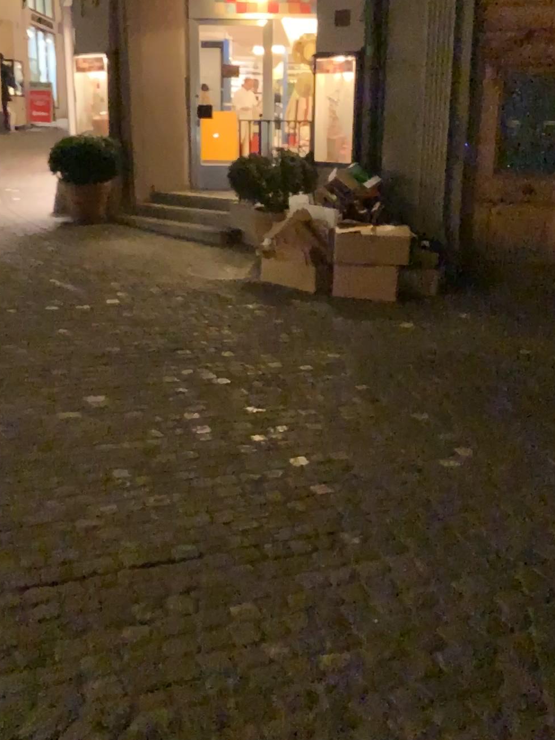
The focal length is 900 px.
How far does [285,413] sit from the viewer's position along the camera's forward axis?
4.31m

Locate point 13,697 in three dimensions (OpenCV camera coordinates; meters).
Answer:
(-0.63, 0.79, 2.20)

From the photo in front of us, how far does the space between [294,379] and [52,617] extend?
2503mm

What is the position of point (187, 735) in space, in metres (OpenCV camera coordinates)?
(-0.20, 0.83, 2.09)

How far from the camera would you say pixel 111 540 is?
2997 mm

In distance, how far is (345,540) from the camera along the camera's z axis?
10.1ft

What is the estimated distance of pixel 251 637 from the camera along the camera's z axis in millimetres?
2486

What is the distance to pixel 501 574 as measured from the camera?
287cm

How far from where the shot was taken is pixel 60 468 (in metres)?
3.55

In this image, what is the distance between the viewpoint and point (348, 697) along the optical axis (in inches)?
88.3

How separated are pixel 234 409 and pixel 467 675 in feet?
7.20

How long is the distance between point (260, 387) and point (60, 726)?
2.71 meters

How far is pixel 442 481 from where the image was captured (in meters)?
3.60

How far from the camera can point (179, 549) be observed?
9.73 feet

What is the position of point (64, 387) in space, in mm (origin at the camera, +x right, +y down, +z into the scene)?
(-1066, 90, 4528)
